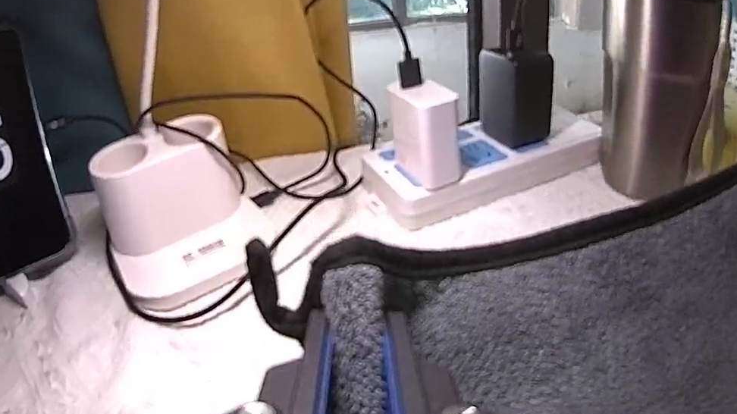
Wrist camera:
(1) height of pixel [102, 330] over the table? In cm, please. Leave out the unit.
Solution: 0.0
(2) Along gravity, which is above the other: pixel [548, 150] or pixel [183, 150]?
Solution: pixel [183, 150]
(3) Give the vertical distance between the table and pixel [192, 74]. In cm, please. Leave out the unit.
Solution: 10.0
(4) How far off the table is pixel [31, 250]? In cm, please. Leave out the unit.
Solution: 2.2
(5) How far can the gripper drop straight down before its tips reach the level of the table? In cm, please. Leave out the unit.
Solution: 7.6
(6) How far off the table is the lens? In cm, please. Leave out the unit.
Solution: 17.9
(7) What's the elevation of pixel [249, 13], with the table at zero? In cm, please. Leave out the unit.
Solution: 13.5
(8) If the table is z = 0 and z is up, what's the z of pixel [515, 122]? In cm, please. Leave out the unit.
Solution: 4.8
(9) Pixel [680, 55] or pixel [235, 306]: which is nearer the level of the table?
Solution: pixel [235, 306]
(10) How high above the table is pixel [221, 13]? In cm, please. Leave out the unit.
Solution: 13.8
